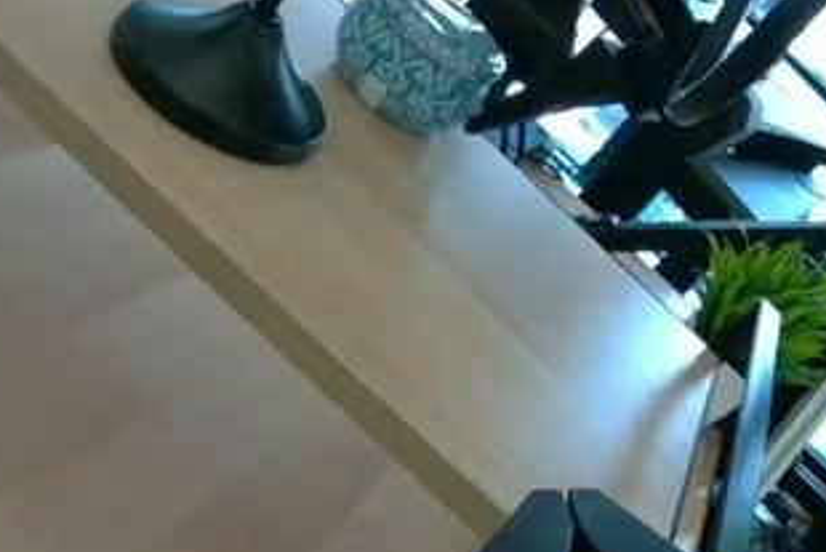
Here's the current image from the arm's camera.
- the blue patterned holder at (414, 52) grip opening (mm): 59
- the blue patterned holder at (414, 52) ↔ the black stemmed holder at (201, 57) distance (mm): 91
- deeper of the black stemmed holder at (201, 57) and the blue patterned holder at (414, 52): blue patterned holder
